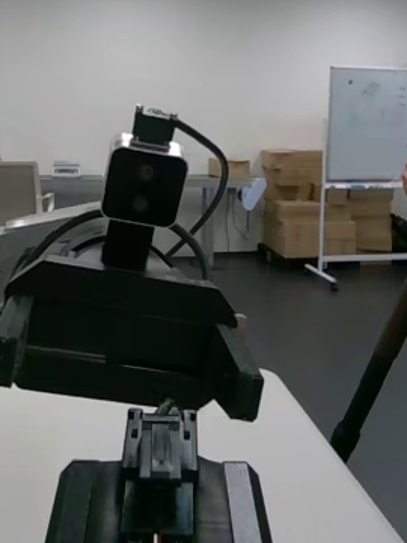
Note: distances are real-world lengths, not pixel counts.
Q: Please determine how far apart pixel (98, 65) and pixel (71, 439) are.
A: About 4.49 m apart.
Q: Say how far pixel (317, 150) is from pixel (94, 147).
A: It comes to 2.03 m.
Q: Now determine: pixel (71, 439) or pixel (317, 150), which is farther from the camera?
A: Pixel (317, 150) is the more distant one.
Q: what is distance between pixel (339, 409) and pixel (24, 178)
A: 2.66 m or so.
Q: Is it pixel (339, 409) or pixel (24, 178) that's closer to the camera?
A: Pixel (339, 409), it seems.
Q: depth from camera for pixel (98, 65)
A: Roughly 4.90 m from the viewpoint.
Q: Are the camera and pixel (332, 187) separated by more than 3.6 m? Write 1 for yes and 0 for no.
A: 1
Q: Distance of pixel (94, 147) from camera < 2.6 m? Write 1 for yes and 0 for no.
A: 0
